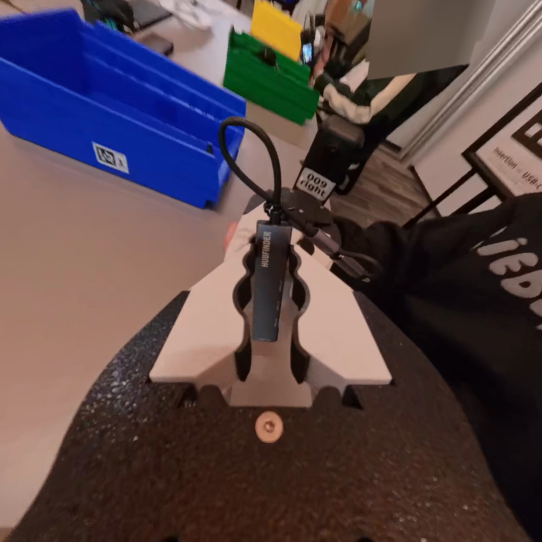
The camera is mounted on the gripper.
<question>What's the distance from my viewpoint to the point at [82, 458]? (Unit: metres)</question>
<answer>0.048 m.</answer>
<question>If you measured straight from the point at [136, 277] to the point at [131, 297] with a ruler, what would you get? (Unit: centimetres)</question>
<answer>2.6 cm.</answer>
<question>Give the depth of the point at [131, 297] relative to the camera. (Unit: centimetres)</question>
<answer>25.8 cm.</answer>
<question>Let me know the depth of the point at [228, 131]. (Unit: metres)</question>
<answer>0.445 m.</answer>
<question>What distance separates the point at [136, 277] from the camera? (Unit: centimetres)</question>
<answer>27.2 cm.</answer>
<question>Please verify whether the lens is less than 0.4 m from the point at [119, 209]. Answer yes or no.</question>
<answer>Yes.</answer>
